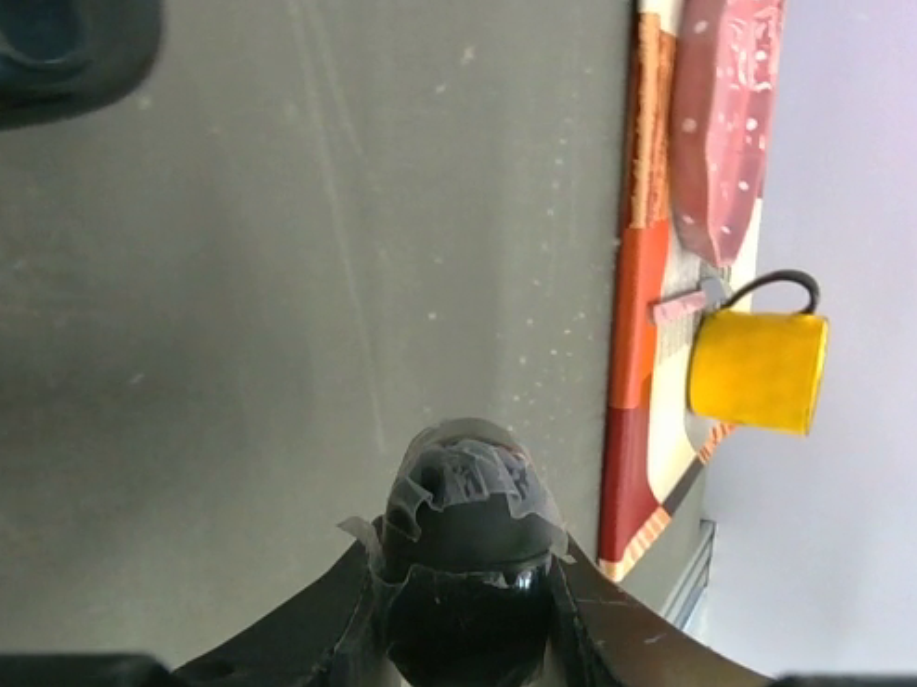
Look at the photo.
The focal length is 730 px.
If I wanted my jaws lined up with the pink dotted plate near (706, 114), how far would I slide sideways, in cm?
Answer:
Right by 12.5 cm
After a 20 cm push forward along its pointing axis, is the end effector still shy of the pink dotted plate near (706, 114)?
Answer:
Yes
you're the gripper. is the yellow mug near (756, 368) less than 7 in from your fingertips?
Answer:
No
